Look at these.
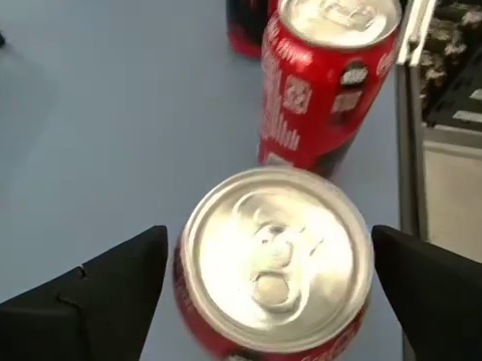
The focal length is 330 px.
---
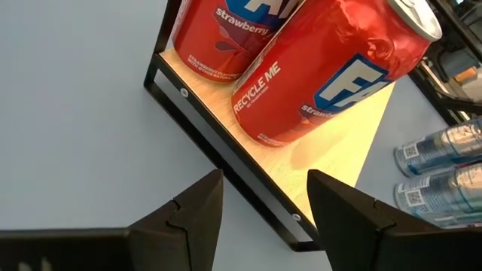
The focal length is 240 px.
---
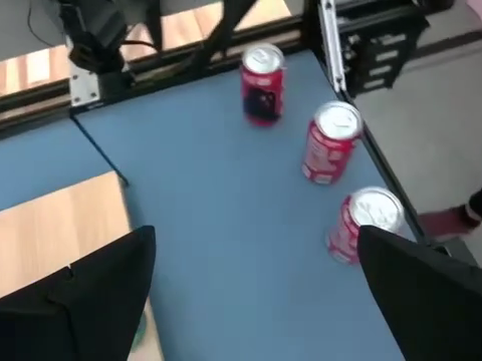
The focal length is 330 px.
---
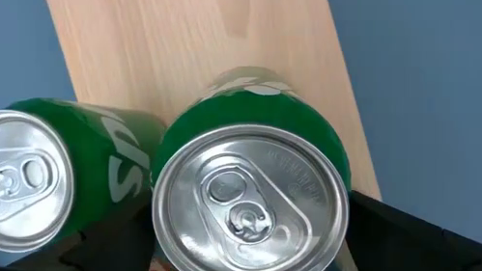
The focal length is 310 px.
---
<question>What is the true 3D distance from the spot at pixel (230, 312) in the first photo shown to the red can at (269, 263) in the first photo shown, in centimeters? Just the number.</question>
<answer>1.7</answer>
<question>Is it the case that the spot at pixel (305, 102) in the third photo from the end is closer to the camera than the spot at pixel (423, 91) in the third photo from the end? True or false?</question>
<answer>True.</answer>
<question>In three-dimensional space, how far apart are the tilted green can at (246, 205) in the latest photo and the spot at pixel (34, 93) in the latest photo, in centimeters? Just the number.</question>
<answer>27.7</answer>
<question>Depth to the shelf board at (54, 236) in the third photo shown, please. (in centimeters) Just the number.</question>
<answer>42.6</answer>
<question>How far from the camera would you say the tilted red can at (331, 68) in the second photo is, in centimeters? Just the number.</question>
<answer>12.5</answer>
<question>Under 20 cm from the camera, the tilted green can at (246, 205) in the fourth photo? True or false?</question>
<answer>True.</answer>
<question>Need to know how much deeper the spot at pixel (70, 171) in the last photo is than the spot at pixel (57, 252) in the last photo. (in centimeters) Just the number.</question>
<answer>5.2</answer>
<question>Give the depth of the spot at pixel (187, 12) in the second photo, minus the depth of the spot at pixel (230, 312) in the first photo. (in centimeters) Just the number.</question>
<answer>7.6</answer>
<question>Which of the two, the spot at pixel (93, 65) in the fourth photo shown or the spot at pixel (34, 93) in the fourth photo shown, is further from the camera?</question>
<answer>spot at pixel (34, 93) in the fourth photo shown</answer>
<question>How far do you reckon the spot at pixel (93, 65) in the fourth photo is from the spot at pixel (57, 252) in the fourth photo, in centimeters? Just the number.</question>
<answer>20.3</answer>
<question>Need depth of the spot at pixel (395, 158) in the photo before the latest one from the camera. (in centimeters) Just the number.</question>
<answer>143.2</answer>
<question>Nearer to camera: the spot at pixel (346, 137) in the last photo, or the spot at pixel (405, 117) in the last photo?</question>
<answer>spot at pixel (346, 137) in the last photo</answer>
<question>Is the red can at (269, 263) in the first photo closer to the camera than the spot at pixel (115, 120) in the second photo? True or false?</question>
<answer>True.</answer>
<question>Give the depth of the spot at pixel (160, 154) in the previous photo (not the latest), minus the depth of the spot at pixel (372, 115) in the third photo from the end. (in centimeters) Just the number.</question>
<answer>22.0</answer>
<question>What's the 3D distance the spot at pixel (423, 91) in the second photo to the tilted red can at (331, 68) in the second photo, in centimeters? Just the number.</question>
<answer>61.7</answer>
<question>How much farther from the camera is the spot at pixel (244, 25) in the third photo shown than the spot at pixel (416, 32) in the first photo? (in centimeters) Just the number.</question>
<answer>33.6</answer>
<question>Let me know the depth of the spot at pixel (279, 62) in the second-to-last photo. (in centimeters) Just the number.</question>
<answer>43.8</answer>
